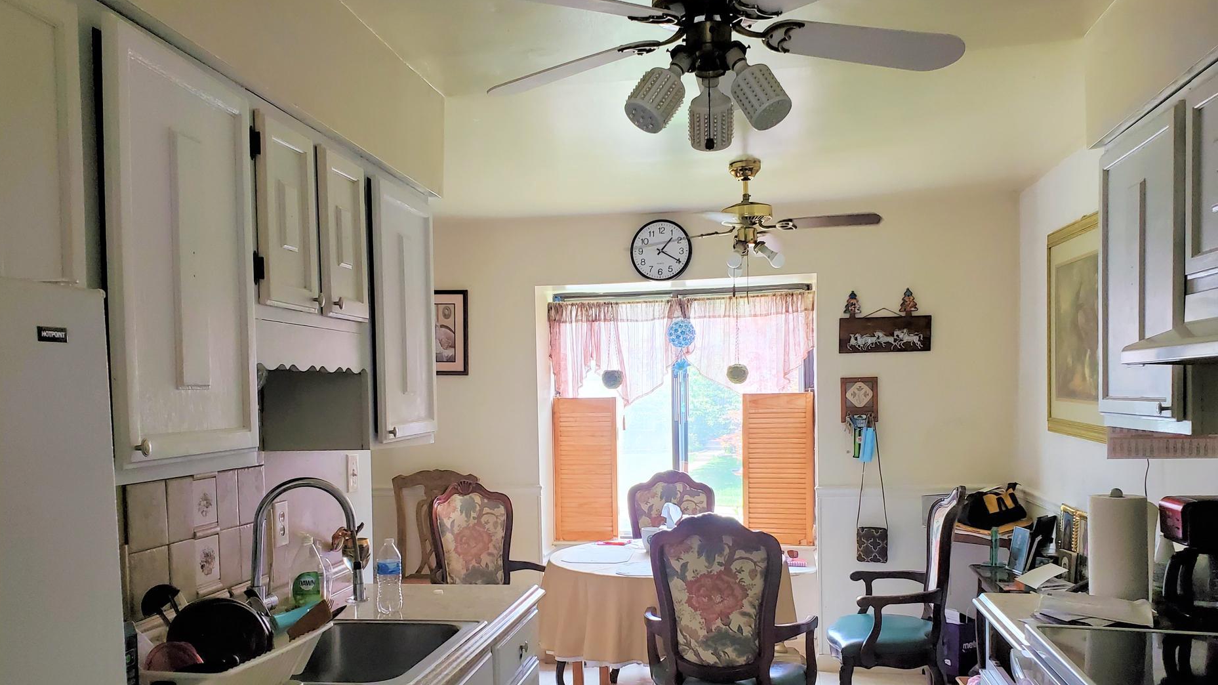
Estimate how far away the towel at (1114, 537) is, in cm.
246.0
